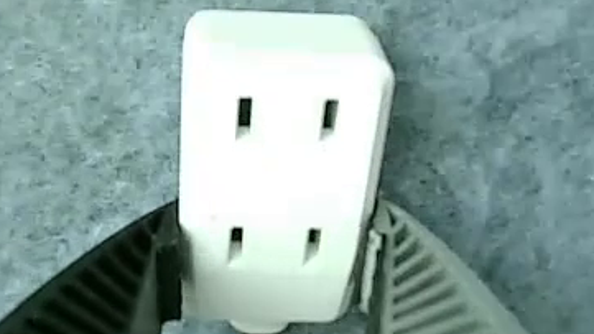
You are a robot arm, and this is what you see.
What's the distance to the outlet block at pixel <285, 158> from the camera position (cm)?
Answer: roughly 11.0 centimetres
How far should the jaws open to grab the outlet block at pixel <285, 158> (cm)?
Answer: roughly 3.0 centimetres
What's the physical length of the outlet block at pixel <285, 158> (cm)?
Answer: roughly 5.4 centimetres
